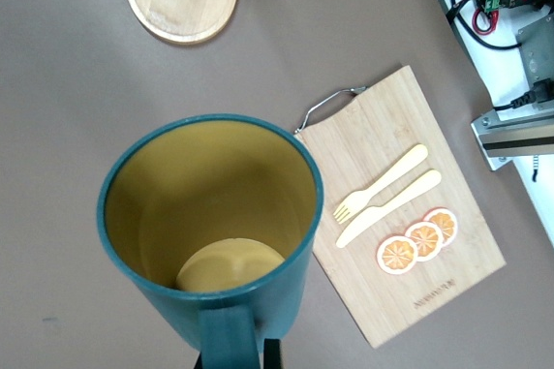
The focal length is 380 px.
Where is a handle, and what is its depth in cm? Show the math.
Location: (414, 157)
Opposite edges: (370, 191), (426, 147)
Apparent size = sqrt((426 - 370)**2 + (191 - 147)**2) = 71 px
Physical size ~ 9.8 cm
Depth = focal length * physical size / apparent size = 380 * 9.8 / 71 = 52.5 cm
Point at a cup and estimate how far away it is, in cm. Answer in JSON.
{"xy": [209, 209], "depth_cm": 20.4}
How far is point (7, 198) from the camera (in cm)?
48.2
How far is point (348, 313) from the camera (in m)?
0.56
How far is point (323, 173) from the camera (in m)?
0.51
